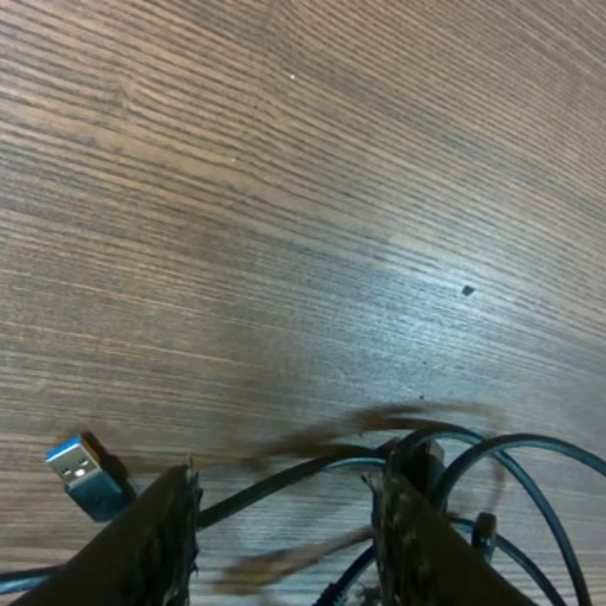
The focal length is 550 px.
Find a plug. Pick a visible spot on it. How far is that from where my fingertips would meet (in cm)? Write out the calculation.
Where the fingertips would meet: pixel (286, 498), depth: about 9.5 cm
Plug: pixel (86, 468), depth: about 17.6 cm
Forward = object depth - fingertip depth = 17.6 - 9.5 = 8.1 cm
Right of the fingertips: about -6.6 cm
Down from the fingertips: about 1.9 cm
Distance = sqrt(forward^2 + right^2 + down^2) = sqrt(8.1^2 + (-6.6)^2 + 1.9^2) = 10.6 cm
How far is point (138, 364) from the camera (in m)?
0.18
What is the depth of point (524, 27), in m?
0.21
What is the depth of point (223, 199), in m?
0.17
